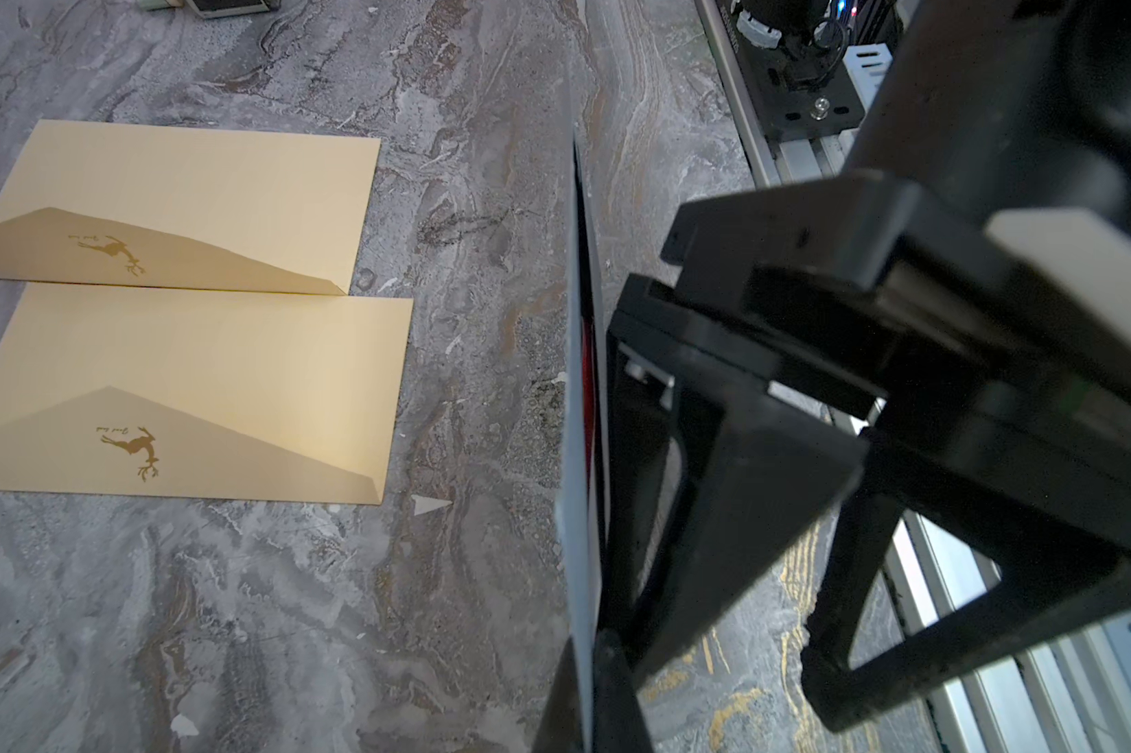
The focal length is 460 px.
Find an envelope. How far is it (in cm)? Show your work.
Location: (150, 391)
Endpoints: (176, 495), (185, 290)
Apparent size = sqrt((185 - 176)^2 + (495 - 290)^2) = 205 px
Physical size: about 11.0 cm
Distance from the camera = focal length * physical size / apparent size = 460 * 11.0 / 205 = 24.7 cm
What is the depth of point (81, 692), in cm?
20.3
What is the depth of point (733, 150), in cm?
30.7
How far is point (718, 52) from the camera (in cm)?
33.3
